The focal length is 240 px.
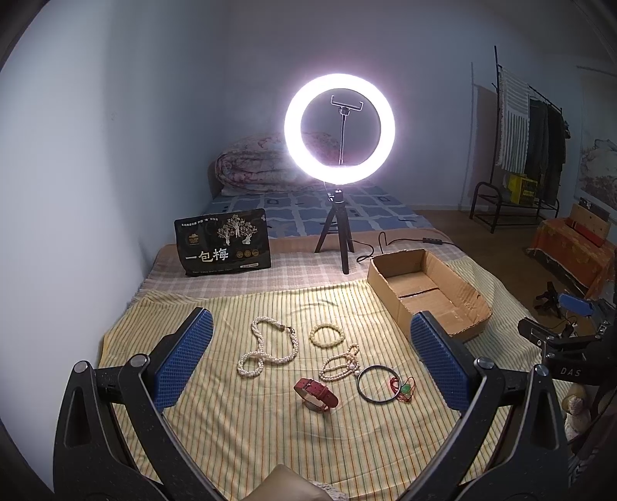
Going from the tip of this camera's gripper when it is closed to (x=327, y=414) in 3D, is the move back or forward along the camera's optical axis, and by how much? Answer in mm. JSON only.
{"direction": "forward", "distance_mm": 138}

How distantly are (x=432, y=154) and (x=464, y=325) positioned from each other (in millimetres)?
1864

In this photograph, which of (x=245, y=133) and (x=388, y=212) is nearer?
(x=388, y=212)

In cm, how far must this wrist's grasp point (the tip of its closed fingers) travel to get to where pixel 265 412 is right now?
25.4

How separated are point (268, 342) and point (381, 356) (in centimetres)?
19.8

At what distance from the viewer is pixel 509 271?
1.095 metres

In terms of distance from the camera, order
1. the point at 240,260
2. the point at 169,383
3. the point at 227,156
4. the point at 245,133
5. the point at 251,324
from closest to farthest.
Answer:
1. the point at 169,383
2. the point at 251,324
3. the point at 240,260
4. the point at 227,156
5. the point at 245,133

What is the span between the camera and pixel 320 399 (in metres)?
0.251

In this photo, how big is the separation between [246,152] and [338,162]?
0.799 metres

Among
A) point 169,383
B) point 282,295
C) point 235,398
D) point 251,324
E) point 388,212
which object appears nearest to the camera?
point 169,383

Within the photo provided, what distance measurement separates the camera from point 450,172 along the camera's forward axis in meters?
1.884

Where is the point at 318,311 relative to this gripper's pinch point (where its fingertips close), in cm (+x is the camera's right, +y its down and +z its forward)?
(1.7, 10.1, 33.0)

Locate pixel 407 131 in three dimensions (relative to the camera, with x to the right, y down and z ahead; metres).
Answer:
(0.810, -0.922, 1.692)

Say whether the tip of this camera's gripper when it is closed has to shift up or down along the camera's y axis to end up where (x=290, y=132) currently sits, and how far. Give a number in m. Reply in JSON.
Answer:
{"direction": "up", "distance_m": 0.269}

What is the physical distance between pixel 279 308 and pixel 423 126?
1.938 metres

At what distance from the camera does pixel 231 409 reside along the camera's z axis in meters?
0.267

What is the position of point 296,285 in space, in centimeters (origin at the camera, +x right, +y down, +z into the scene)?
(-3.0, 9.6, 54.1)

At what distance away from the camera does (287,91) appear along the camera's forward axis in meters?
1.429

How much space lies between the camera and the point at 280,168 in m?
1.246

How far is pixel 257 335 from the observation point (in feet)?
1.319

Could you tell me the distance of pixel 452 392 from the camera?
0.062m

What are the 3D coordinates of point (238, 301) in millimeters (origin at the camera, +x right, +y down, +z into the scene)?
(-152, 124, 483)

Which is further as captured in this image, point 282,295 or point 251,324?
point 282,295

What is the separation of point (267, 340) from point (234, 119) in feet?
5.150

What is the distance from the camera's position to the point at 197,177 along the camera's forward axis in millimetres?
1002

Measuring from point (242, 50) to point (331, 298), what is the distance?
174.7 cm

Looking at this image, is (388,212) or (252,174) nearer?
(388,212)
